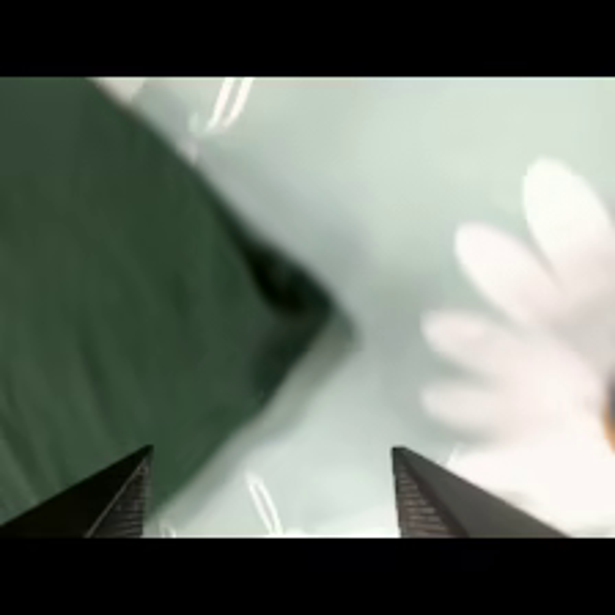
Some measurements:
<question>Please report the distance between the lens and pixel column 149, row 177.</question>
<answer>around 19.2cm</answer>
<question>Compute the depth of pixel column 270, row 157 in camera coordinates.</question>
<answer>around 16.8cm</answer>
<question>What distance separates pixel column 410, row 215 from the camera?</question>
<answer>around 15.5cm</answer>
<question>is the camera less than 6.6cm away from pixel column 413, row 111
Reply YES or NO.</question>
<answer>NO</answer>
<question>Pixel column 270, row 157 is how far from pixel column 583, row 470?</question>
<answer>around 11.6cm</answer>
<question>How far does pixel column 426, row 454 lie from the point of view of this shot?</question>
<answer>around 18.9cm</answer>
